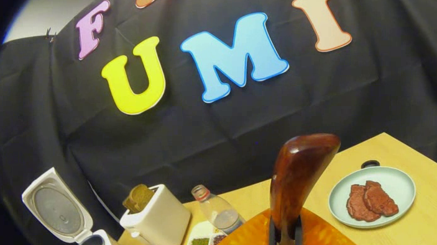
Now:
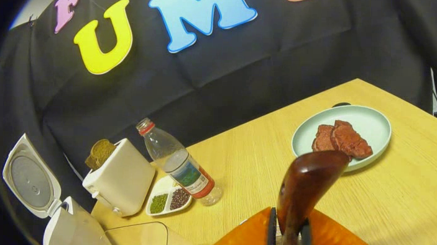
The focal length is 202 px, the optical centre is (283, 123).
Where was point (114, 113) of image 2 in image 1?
[147, 154]
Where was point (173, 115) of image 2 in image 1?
[208, 162]
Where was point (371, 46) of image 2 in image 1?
[396, 96]
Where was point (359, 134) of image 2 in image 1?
[388, 195]
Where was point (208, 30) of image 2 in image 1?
[242, 82]
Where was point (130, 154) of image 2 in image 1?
[168, 200]
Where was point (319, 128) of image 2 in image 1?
[352, 188]
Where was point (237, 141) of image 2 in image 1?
hidden
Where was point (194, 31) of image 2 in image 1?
[228, 82]
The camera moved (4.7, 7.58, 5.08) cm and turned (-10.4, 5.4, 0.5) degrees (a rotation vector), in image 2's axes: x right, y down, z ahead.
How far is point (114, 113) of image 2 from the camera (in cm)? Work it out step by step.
Match in image 1: (147, 154)
Lens distortion: too large to triangulate
Depth by eye ~ 62.7 cm
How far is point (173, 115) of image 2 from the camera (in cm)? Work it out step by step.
Match in image 1: (208, 162)
Lens distortion: too large to triangulate
Depth by eye ~ 69.3 cm
